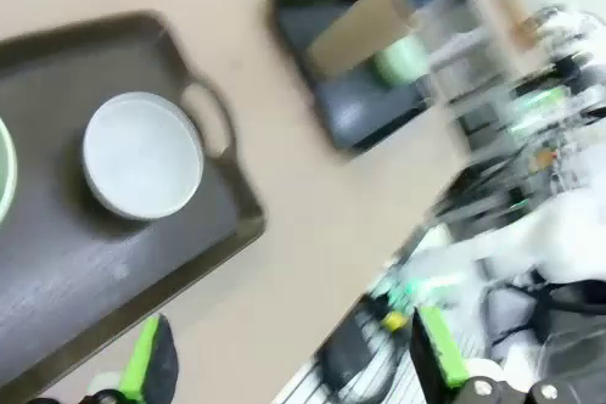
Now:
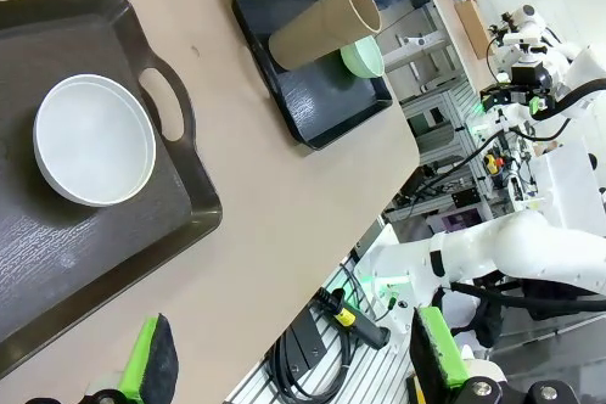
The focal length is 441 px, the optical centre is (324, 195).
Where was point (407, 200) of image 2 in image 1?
[457, 198]
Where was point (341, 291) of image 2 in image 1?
[385, 296]
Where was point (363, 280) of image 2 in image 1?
[409, 284]
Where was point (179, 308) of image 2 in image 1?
[228, 313]
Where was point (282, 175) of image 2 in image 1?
[327, 182]
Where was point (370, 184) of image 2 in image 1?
[416, 186]
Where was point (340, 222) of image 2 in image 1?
[386, 225]
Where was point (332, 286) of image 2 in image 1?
[378, 291]
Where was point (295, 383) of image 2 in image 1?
[344, 387]
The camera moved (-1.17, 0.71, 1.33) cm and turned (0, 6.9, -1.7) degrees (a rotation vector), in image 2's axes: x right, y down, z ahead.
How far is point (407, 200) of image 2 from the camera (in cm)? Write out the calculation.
Same point in image 1: (457, 198)
Lens distortion: small
With the camera's turn undone = (457, 198) rotated by (0, -6.9, 1.7) degrees = (401, 201)
Disparity in x = 401 - 407 = -6 px, too small to triangulate
Estimated depth ~ 262.1 cm
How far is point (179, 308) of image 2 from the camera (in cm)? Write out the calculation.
Same point in image 1: (228, 313)
Lens distortion: too large to triangulate
Estimated depth ~ 41.5 cm
